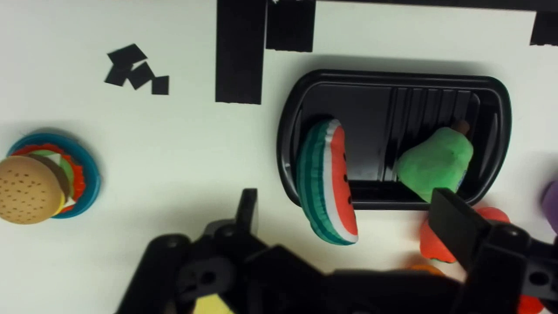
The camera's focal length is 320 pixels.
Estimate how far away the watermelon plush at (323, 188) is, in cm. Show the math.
True span ≈ 12.3 cm
Edges: (315, 124), (331, 243)
Span in the image = √((331 - 315)² + (243 - 124)²) = 120 px
Distance from the camera = focal length × true span / span in the image = 320 × 12.3 / 120 = 32.8 cm
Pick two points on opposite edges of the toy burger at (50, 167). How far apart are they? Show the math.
True span ≈ 8.9 cm
Edges: (50, 133), (50, 217)
Span in the image = 217 - 133 = 84 px
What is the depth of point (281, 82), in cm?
34.6
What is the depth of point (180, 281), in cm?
9.6
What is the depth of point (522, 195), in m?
0.405
